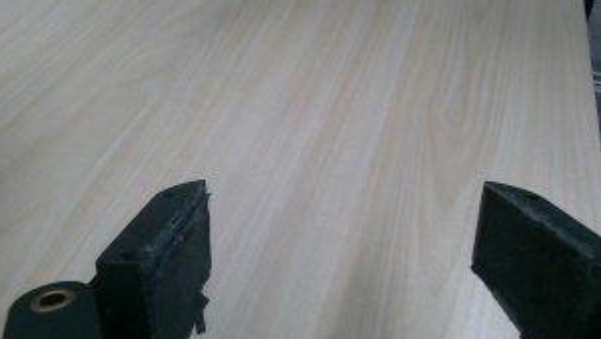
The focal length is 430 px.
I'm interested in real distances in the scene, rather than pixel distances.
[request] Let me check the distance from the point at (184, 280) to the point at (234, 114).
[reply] 15.4 cm.
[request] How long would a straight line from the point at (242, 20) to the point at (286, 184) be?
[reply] 13.7 cm.
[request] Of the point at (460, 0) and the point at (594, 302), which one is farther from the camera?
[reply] The point at (460, 0).
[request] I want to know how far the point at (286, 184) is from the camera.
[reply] 19.9 cm.
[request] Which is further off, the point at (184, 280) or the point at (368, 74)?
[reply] The point at (368, 74).
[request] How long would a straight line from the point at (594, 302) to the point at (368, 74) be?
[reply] 19.5 cm.
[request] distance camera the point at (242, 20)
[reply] 28.4 cm.
